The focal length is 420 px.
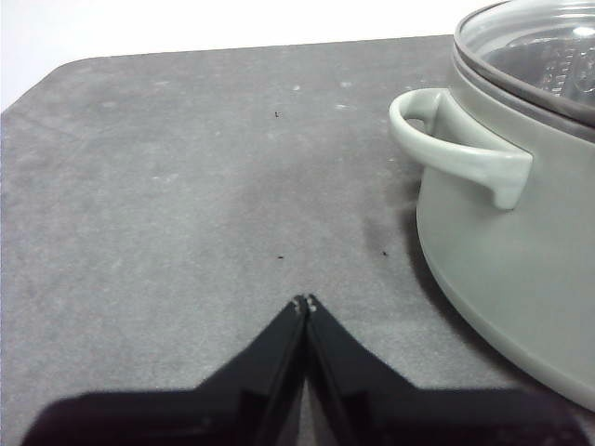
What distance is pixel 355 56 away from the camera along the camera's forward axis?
0.65 meters

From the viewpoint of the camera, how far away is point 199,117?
19.62 inches

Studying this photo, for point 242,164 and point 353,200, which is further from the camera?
point 242,164

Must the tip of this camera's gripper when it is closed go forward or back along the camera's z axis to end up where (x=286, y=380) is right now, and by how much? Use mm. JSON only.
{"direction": "back", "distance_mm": 32}

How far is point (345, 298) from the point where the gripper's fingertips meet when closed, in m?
0.15

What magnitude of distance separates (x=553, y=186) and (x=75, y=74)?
69.1cm

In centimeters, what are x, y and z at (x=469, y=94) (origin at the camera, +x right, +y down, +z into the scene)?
(7.2, -5.6, 18.4)

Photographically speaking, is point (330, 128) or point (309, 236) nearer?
point (309, 236)

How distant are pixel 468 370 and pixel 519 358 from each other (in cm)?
3.4

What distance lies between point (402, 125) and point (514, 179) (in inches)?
1.95

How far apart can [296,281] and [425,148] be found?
14.2cm

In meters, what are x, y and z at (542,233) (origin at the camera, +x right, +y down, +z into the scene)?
(0.091, 0.004, 0.163)

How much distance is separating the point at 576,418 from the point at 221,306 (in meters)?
0.20

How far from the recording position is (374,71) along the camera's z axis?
0.60 m

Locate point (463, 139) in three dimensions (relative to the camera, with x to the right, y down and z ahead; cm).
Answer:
(6.9, -3.7, 18.5)

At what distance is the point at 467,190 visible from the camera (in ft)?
0.63

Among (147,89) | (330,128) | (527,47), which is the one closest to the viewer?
(527,47)

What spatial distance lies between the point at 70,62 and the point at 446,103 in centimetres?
70.8

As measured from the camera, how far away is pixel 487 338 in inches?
8.36

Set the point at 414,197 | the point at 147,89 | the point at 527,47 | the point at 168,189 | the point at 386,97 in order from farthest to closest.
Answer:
the point at 147,89 > the point at 386,97 > the point at 168,189 > the point at 414,197 > the point at 527,47

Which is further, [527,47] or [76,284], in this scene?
[76,284]

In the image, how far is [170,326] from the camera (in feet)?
0.84

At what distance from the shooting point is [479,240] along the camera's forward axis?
19.4cm

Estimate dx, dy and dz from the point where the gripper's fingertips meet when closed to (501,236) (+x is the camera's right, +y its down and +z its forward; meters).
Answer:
(0.083, -0.024, 0.057)

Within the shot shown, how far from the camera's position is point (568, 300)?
0.16 meters

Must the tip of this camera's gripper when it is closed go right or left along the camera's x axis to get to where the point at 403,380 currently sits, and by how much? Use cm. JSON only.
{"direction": "right", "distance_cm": 1.8}

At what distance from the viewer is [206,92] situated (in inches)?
22.09
